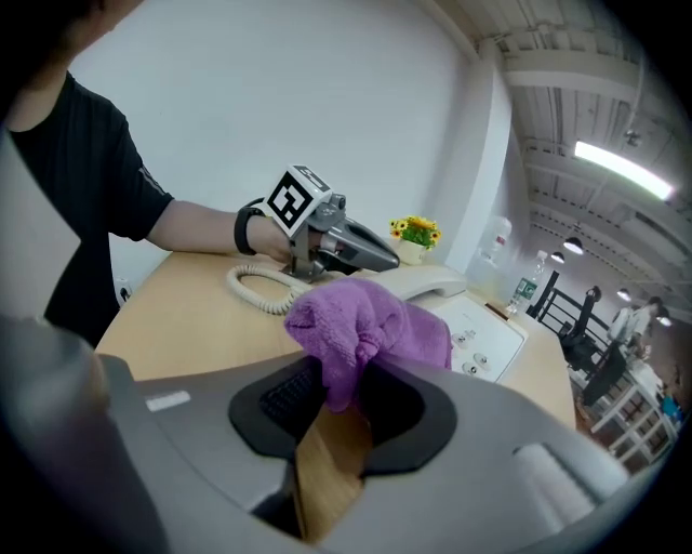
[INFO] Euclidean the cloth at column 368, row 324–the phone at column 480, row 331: 0.15m
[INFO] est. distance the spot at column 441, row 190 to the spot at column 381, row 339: 1.40m
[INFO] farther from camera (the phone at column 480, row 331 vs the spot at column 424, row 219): the spot at column 424, row 219
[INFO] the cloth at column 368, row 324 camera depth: 0.10m
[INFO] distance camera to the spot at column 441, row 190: 1.09m
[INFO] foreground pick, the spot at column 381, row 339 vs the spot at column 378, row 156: the spot at column 381, row 339
